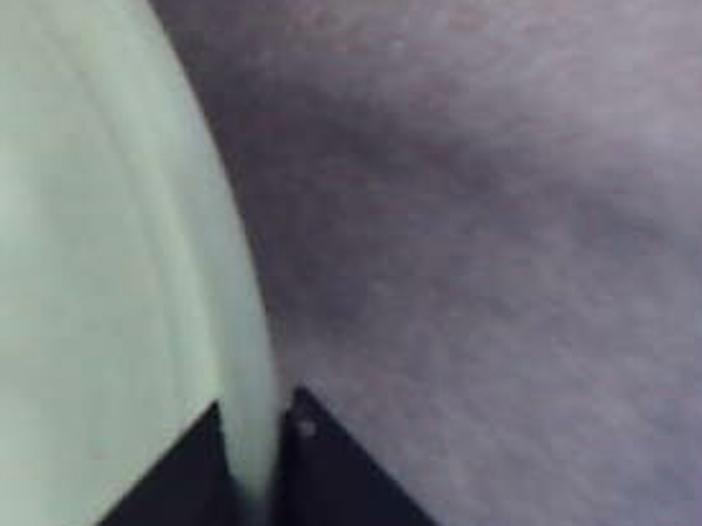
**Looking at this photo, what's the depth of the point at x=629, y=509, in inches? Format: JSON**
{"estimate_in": 8.6}

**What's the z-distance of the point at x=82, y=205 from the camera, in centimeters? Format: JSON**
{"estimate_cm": 14.7}

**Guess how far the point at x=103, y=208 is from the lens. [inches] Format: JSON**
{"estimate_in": 5.7}

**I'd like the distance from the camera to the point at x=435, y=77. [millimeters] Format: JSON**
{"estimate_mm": 221}

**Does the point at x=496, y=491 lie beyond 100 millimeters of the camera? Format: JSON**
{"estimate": true}

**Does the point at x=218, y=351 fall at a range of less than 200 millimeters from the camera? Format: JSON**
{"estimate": true}

